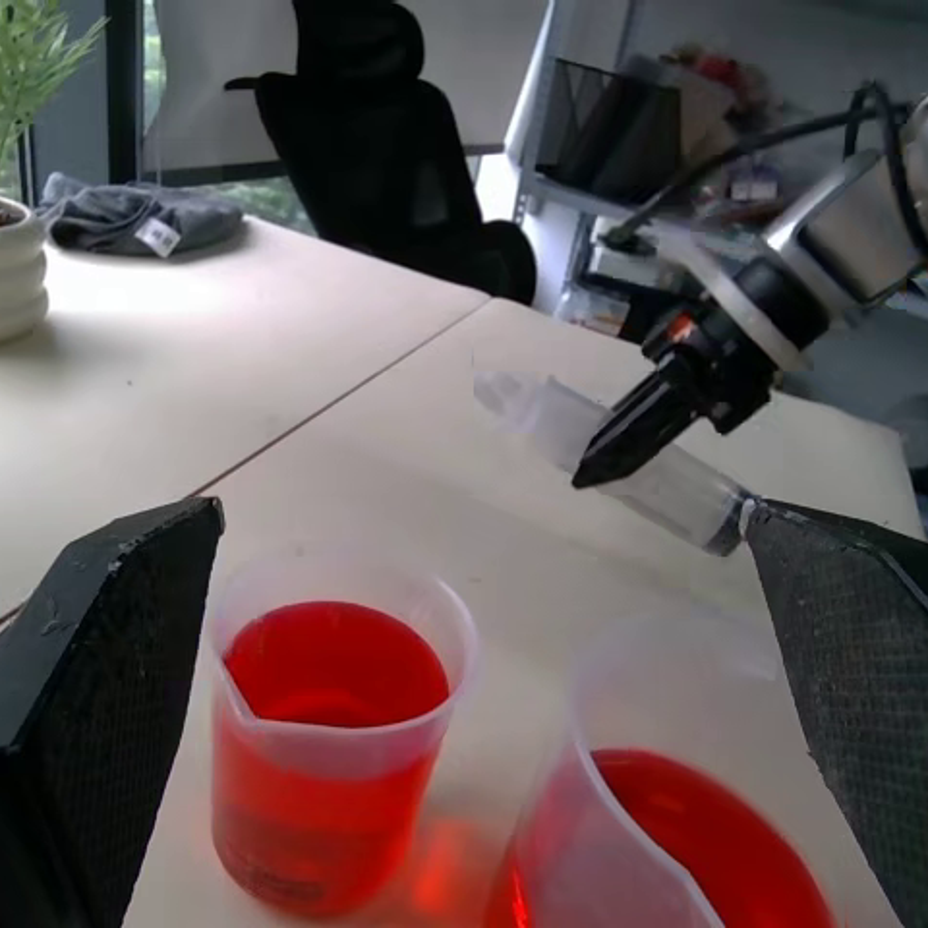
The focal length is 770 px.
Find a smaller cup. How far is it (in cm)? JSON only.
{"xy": [335, 745], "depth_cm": 18.7}
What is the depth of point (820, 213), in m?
0.315
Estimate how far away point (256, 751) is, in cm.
19.5
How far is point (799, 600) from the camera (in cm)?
8.6
